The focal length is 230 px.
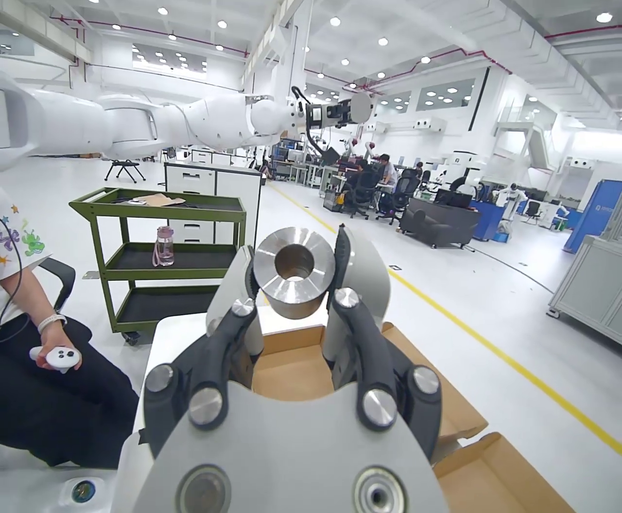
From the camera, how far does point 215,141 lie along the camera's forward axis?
520 mm

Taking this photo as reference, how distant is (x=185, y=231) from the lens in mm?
1856

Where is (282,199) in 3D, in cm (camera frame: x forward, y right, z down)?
(445.4, -42.1, -91.6)

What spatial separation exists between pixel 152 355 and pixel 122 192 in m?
1.024

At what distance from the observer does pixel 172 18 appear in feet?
15.261

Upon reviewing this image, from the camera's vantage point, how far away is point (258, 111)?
0.520m

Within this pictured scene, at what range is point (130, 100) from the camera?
1.370 feet

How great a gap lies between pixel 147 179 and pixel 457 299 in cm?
488.9

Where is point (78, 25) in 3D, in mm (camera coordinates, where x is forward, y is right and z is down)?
(4846, -5516, -5474)

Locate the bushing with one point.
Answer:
(294, 277)

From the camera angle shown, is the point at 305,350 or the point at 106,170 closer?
the point at 305,350

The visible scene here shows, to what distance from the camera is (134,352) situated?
1176 mm

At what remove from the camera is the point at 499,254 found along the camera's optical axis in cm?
310.3

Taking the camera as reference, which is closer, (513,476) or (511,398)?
(513,476)

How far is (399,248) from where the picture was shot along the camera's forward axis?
286.4 centimetres

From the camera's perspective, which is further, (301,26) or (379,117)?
(379,117)

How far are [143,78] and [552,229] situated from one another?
10019 mm

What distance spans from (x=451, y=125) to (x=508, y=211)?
2.290m
